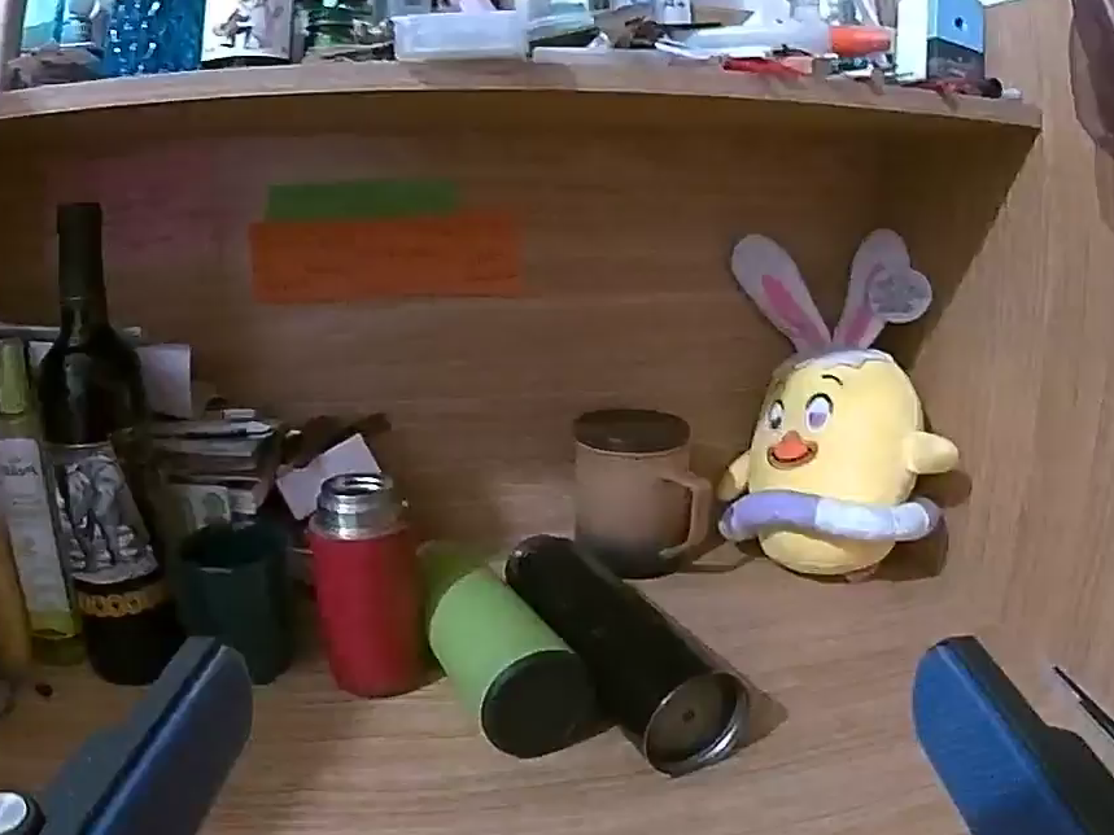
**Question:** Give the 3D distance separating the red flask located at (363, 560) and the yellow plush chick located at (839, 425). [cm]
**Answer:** 34.8 cm

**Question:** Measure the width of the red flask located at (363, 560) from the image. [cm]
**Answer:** 6.0 cm

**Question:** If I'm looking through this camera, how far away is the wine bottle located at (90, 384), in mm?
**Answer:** 391 mm

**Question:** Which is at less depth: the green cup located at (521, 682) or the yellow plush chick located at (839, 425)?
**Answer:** the green cup

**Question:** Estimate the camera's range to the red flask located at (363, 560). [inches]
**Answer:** 16.7 in

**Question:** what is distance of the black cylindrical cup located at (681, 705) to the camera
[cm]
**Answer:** 38.0 cm

